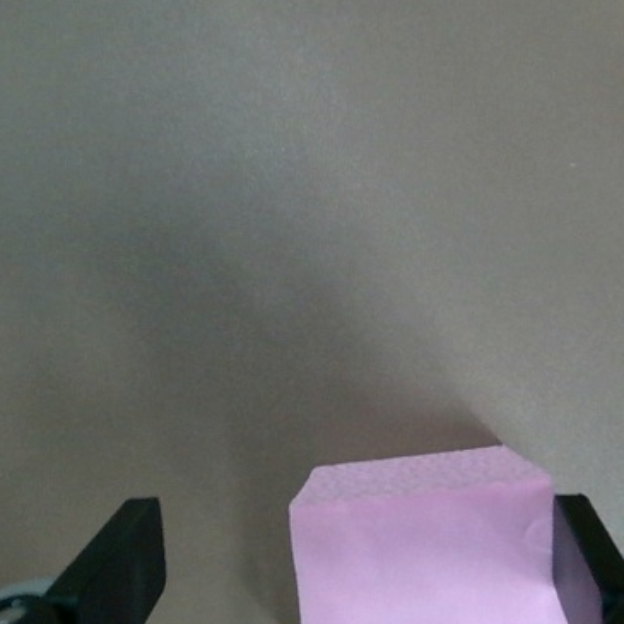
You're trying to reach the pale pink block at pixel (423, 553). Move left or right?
right
